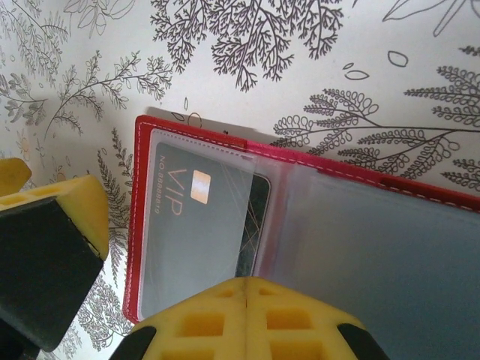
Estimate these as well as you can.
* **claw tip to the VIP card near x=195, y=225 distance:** 1.4 in.
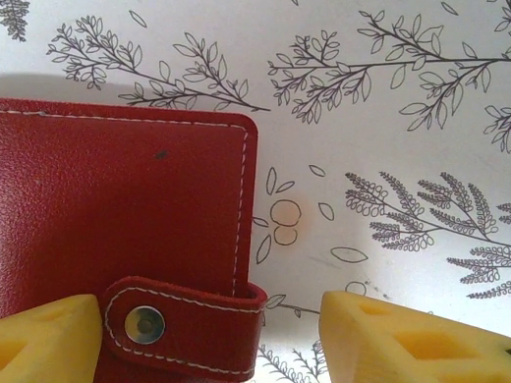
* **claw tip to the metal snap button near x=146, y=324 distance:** 0.7 in.
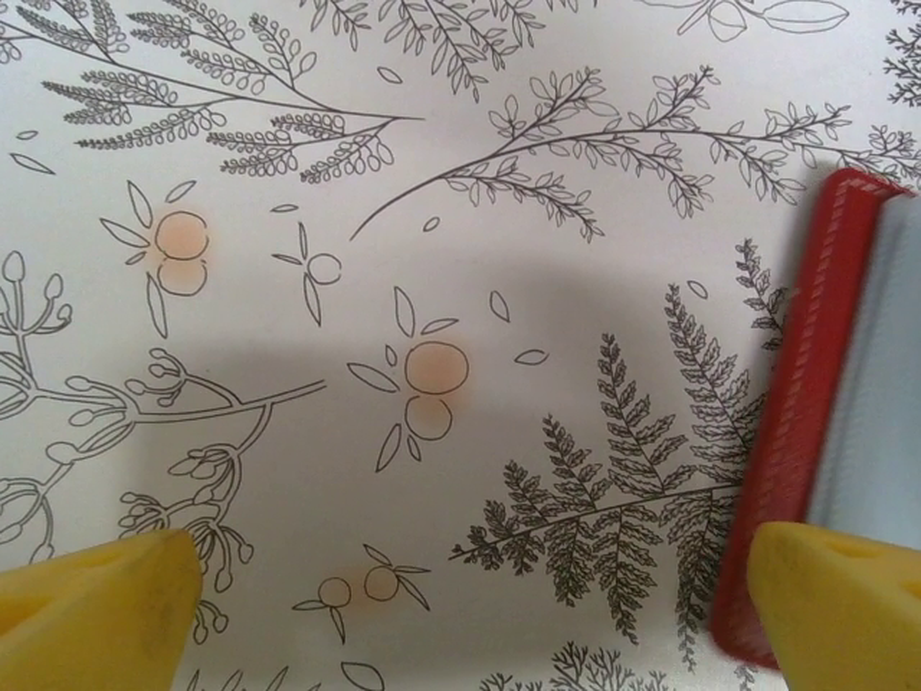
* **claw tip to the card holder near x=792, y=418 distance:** 2.8 in.
